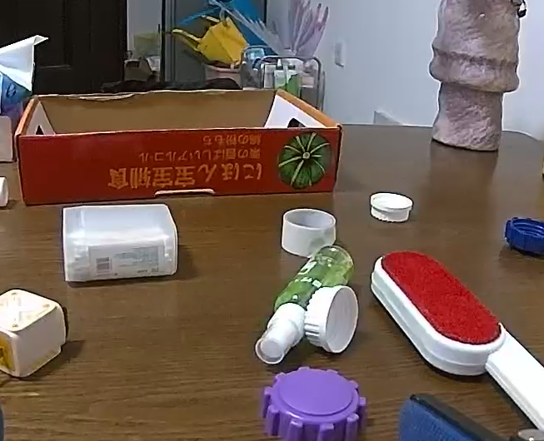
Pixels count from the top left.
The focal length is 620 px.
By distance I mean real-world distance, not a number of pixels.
The distance of point (316,23) from point (307,76) is about 27.2 centimetres.
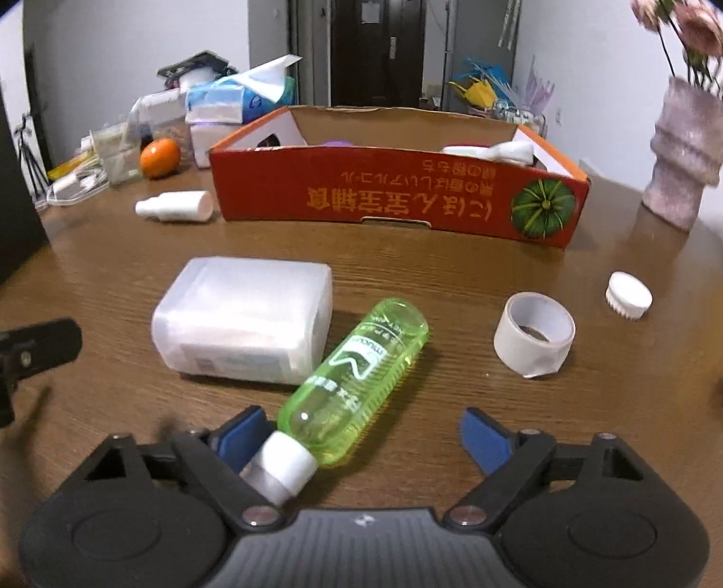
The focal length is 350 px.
The distance of point (386,566) from point (589,174) is about 66.9 centimetres.
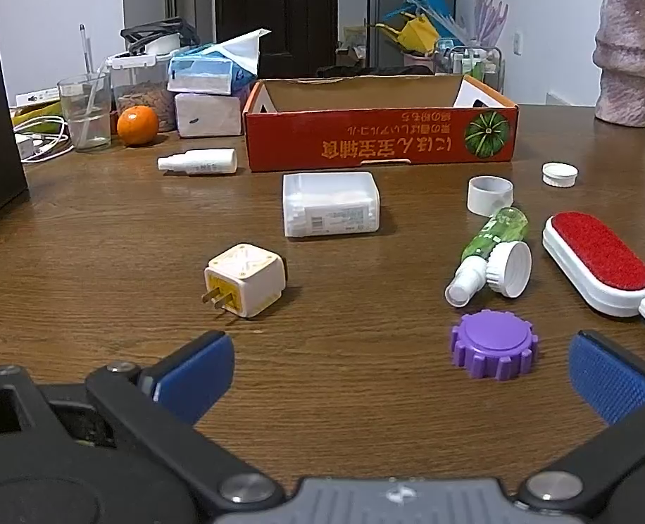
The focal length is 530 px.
The distance of point (93,318) from point (546,47) is about 183.2 centimetres.
